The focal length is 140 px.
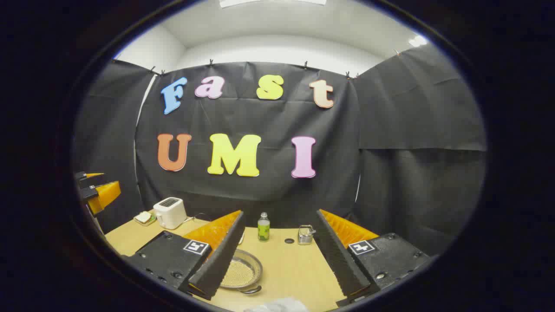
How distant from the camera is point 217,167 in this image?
0.87m

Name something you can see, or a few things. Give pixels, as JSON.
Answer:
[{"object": "pot", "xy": [240, 272]}]

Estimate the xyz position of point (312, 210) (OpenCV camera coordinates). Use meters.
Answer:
(0.256, 0.427, 0.937)

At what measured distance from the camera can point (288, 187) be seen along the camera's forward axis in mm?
918

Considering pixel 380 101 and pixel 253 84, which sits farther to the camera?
pixel 253 84

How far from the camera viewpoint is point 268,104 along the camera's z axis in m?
0.91

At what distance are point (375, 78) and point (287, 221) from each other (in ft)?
4.65

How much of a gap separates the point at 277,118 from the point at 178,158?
0.79 m

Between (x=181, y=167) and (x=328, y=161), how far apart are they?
3.462 ft

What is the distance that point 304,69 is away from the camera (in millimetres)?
921

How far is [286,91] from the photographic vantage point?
91.7cm

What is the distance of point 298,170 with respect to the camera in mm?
914

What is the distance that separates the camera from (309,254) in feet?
1.73

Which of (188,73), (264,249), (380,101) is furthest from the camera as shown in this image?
(188,73)

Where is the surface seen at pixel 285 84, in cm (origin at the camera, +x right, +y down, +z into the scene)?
(5.9, -64.6, 91.5)

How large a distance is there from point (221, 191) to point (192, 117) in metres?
0.64

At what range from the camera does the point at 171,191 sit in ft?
2.61

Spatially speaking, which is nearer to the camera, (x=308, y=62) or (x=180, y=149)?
(x=180, y=149)
